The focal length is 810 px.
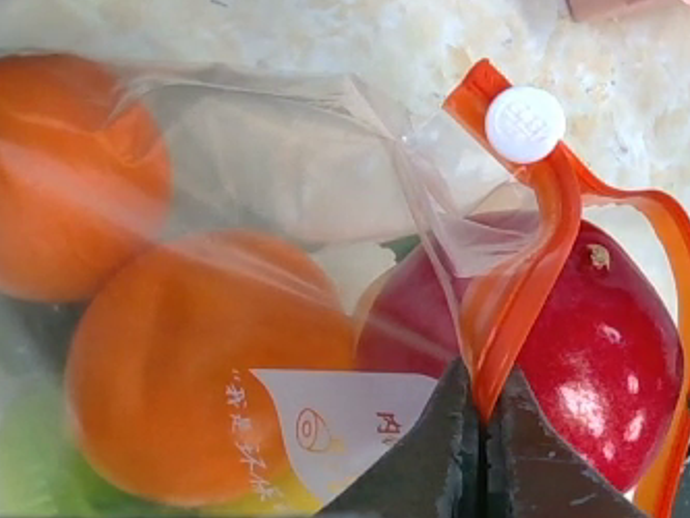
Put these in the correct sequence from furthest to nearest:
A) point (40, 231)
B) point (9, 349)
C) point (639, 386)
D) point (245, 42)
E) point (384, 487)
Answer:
point (245, 42) → point (9, 349) → point (40, 231) → point (639, 386) → point (384, 487)

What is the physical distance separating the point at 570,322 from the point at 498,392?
3.9 centimetres

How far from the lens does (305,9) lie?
391 mm

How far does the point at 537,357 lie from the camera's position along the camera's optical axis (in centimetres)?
15.2

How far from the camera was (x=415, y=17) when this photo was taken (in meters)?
0.416

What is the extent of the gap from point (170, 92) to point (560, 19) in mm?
231

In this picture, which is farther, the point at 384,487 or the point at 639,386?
the point at 639,386

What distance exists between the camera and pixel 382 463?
0.097 meters

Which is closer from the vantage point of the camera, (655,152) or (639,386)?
(639,386)

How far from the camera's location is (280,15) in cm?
38.7

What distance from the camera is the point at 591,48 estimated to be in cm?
46.4

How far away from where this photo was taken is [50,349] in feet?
1.069

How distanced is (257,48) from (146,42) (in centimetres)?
4.9

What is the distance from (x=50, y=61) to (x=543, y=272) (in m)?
0.218

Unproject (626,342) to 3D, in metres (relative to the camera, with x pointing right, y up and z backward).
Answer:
(0.058, -0.017, -0.160)

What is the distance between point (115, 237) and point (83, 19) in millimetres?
127

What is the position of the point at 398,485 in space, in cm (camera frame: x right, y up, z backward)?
(0.6, -2.5, -8.9)

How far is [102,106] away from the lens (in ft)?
0.936

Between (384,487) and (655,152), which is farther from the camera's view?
(655,152)

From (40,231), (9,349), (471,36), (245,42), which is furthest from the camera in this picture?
(471,36)

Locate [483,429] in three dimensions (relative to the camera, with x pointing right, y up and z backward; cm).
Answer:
(2.0, -2.4, -11.2)

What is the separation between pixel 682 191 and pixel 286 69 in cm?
26.6

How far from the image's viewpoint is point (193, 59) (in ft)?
1.211
